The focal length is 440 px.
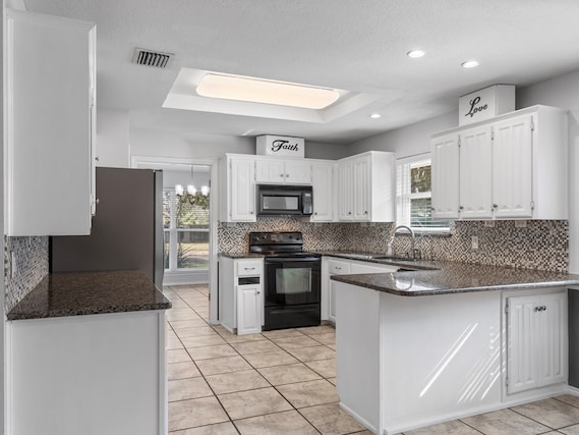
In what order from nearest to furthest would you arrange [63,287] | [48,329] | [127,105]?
[48,329], [63,287], [127,105]

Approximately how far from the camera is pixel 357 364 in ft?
9.28

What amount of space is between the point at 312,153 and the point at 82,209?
4.60m

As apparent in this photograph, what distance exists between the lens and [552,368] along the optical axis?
320cm

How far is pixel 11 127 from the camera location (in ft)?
5.77

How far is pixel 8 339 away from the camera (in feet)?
5.67

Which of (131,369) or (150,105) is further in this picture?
(150,105)

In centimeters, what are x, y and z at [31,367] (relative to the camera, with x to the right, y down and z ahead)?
(-106, 61, 181)

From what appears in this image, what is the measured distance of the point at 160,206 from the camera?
380cm

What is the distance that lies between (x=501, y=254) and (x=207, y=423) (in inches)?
110

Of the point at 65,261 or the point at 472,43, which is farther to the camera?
the point at 65,261

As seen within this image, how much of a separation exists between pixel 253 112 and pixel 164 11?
89.3 inches

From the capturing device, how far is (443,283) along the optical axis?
276cm

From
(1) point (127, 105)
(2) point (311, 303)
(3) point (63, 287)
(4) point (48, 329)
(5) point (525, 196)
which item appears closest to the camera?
(4) point (48, 329)

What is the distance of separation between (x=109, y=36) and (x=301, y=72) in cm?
138

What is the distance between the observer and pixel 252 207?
216 inches

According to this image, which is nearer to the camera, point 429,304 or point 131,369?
point 131,369

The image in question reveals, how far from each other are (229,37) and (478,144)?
2.24 metres

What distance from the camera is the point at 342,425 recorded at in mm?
2780

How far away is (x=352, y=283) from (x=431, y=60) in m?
1.67

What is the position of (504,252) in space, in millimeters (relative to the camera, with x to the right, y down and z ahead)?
(1872, 302, 3816)

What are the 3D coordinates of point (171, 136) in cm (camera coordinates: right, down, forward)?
(-145, -100, 543)

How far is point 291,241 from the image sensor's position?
5922mm
